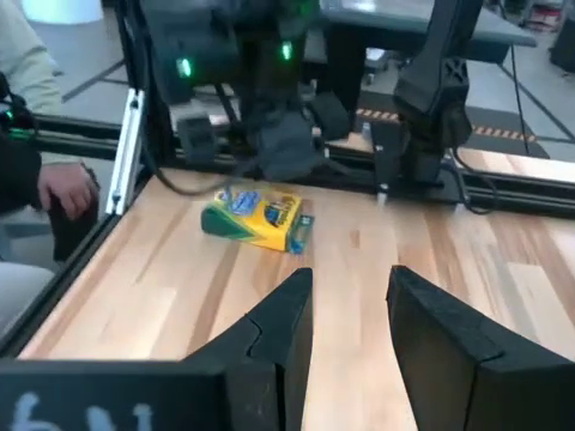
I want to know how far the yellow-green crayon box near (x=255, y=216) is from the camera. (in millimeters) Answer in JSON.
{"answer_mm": 430}
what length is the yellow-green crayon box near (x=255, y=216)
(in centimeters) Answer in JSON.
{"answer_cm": 12.0}
